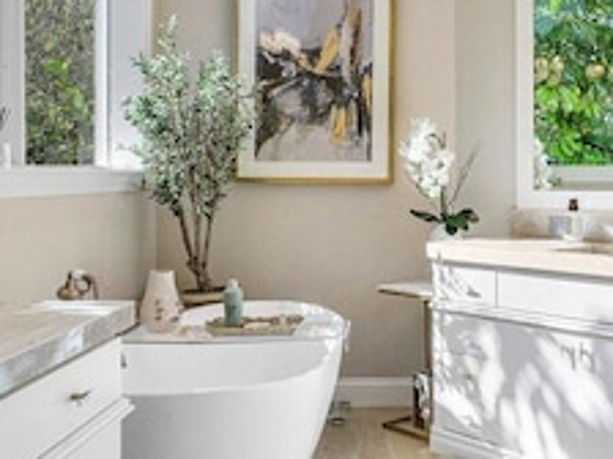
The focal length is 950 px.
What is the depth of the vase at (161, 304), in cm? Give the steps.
Edges: (161, 269), (161, 331)
Real size ~ 24.1 cm
Size in pixels = 331 - 269 = 62 px
Distance = focal length * real size / size in pixels = 950 * 24.1 / 62 = 369.3 cm
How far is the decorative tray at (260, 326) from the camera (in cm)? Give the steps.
Edges: (204, 328), (302, 323)
Real size ~ 37.2 cm
Size in pixels = sqrt((302 - 204)**2 + (328 - 323)**2) = 98 px
Distance = focal length * real size / size in pixels = 950 * 37.2 / 98 = 360.6 cm
